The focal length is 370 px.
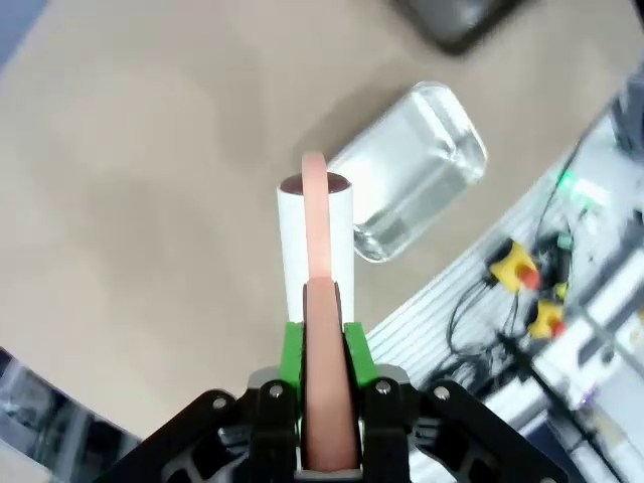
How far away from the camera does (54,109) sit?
0.302 metres

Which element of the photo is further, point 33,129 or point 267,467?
point 33,129

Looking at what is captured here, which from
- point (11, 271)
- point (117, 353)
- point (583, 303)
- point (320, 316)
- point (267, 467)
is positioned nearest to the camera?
point (267, 467)

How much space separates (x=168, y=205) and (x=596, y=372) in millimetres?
1369

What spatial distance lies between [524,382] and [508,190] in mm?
675

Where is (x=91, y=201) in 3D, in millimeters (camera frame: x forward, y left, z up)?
(357, 262, 52)

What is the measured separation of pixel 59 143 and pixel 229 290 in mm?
273

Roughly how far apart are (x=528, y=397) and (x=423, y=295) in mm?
594

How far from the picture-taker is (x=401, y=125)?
39.5cm

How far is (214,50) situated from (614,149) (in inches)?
30.26

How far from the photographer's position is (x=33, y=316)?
398 mm

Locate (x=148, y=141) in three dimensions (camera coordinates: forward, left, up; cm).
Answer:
(34.6, 18.2, 11.2)

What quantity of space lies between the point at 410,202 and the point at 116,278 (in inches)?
14.71

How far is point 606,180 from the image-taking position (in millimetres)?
564

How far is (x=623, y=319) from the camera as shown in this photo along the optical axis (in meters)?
0.864

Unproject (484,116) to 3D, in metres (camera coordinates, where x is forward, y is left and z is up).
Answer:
(0.408, -0.205, 0.165)

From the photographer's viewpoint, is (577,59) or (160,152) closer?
(160,152)

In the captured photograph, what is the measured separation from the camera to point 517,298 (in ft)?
2.499

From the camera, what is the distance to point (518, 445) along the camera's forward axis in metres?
0.077

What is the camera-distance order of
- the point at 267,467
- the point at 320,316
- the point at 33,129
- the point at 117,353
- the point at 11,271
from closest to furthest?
1. the point at 267,467
2. the point at 320,316
3. the point at 33,129
4. the point at 11,271
5. the point at 117,353

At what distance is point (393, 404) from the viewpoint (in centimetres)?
9.8

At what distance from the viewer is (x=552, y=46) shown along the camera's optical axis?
0.379 m
